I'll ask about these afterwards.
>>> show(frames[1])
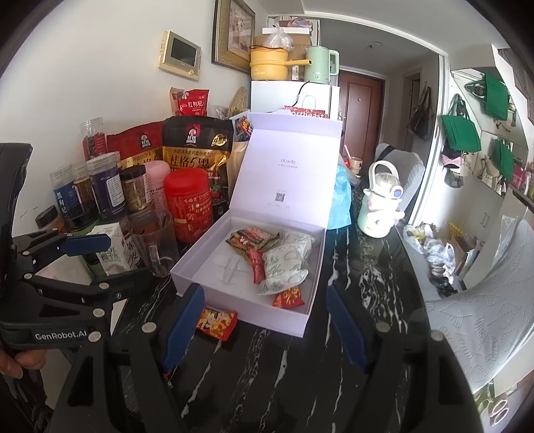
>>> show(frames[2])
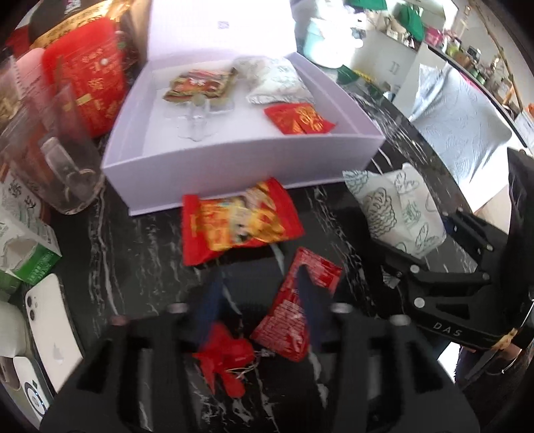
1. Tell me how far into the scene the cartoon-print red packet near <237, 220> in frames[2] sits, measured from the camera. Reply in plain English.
The photo places the cartoon-print red packet near <237, 220> in frames[2] at a depth of 134 mm.
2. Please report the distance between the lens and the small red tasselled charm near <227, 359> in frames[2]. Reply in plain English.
From where the picture was taken, the small red tasselled charm near <227, 359> in frames[2] is about 95 mm away.
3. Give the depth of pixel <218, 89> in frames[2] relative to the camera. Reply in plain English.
The photo places pixel <218, 89> in frames[2] at a depth of 198 mm.
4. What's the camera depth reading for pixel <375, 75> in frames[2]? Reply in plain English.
The camera sees pixel <375, 75> in frames[2] at a depth of 1654 mm.
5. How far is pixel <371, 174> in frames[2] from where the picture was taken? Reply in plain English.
The estimated depth of pixel <371, 174> in frames[2] from the camera is 142 mm.
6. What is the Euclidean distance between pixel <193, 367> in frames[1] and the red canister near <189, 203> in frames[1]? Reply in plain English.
The Euclidean distance from pixel <193, 367> in frames[1] to the red canister near <189, 203> in frames[1] measures 297 mm.
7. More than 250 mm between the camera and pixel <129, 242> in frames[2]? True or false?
False.
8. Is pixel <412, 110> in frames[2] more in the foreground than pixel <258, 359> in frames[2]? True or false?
False.
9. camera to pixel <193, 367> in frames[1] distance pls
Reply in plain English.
Relative to the camera, pixel <193, 367> in frames[1] sits at a depth of 223 mm.
